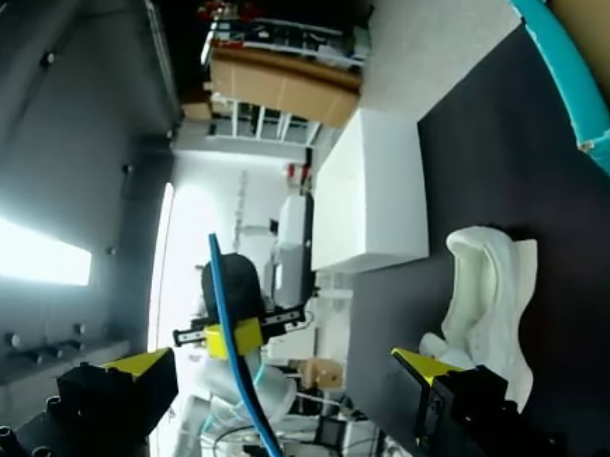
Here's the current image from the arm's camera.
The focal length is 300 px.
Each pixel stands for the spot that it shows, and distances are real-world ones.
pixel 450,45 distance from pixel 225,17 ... 2.5 m
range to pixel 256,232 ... 4.3 m
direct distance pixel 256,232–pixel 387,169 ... 3.8 m
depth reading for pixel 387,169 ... 0.6 m
